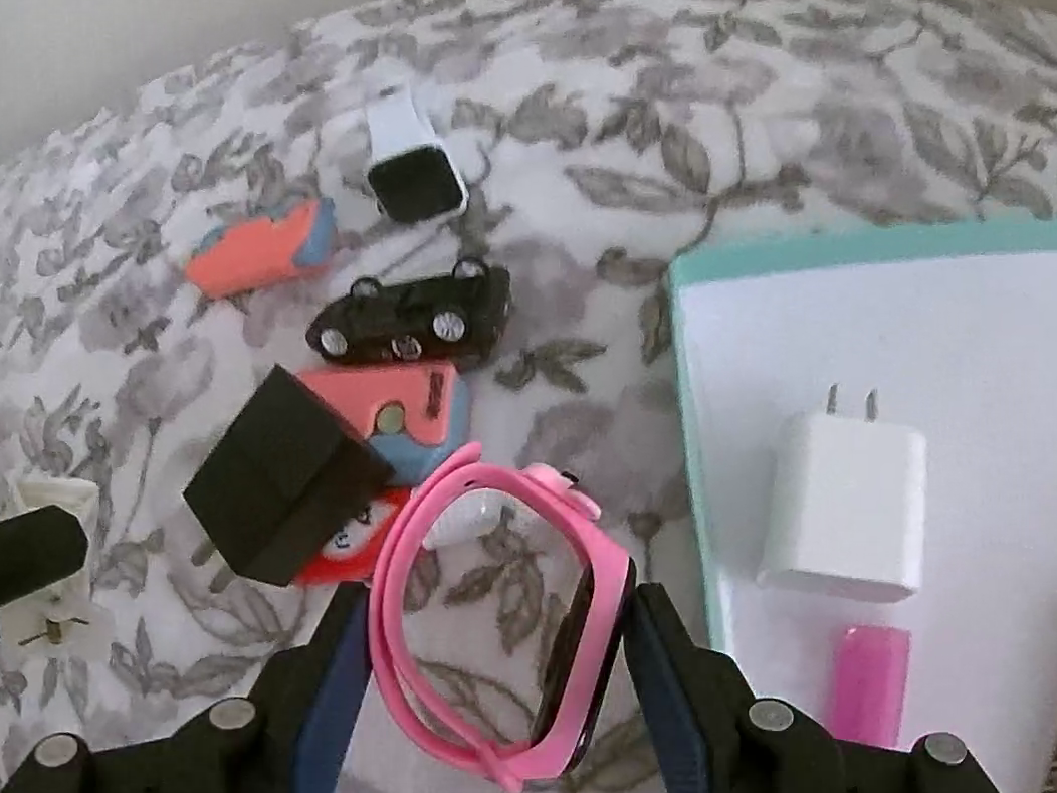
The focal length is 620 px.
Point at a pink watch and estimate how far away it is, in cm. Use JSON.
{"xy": [585, 644], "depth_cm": 10.7}
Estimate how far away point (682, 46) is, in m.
0.26
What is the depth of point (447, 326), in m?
0.18
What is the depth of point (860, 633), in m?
0.13
